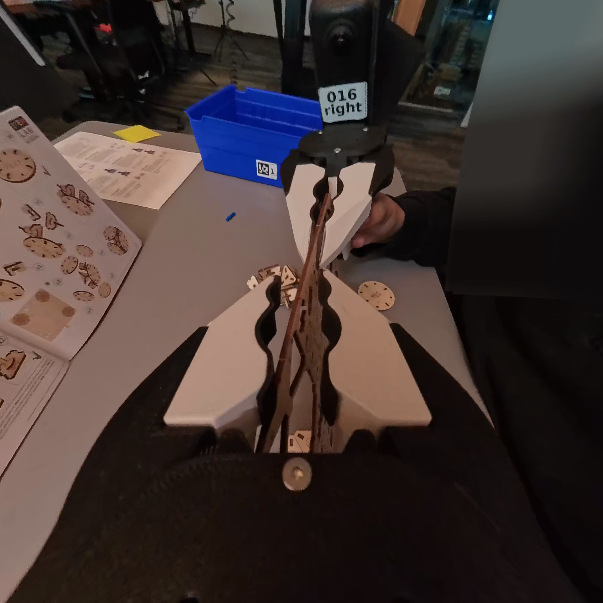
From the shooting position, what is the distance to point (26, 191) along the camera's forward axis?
23.6 cm

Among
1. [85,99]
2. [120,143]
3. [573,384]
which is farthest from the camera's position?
[85,99]

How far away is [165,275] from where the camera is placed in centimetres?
34.3

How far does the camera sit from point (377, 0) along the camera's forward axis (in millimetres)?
156

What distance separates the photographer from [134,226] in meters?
0.394

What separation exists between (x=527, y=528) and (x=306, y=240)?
144 mm

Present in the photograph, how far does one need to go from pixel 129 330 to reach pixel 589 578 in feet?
1.507

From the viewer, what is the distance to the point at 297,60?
1.366 meters

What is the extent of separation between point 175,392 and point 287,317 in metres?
0.254

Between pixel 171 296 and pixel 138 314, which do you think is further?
pixel 171 296

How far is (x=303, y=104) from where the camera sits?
1.818 feet

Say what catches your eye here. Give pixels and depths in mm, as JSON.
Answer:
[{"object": "blue bin", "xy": [251, 143], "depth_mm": 451}]

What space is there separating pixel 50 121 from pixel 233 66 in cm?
269.6

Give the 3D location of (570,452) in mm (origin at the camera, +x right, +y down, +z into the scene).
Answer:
(226, 127, 213)

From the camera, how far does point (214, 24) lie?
4.016 metres

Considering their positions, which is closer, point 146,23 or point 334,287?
point 334,287

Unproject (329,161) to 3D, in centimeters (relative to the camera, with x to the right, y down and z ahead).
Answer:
(2.3, -11.5, 20.9)

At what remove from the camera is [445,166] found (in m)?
2.468
